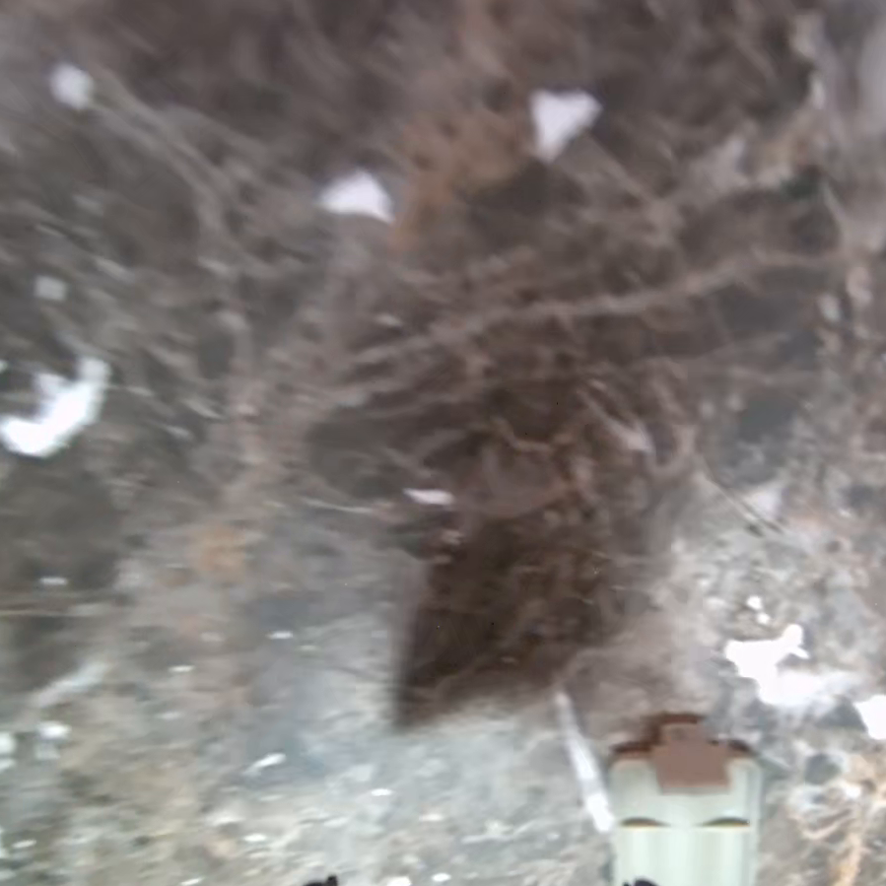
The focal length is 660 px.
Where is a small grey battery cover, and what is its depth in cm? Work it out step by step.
Pixel: (684, 821)
Opposite edges: (612, 850), (756, 860)
Span in pixels = sqrt((756 - 612)^2 + (860 - 850)^2) = 144 px
True span: about 2.5 cm
Distance from the camera = focal length * true span / span in pixels = 660 * 2.5 / 144 = 11.5 cm
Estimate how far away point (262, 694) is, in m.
0.117
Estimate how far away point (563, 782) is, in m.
0.117
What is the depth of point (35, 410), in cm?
10.5
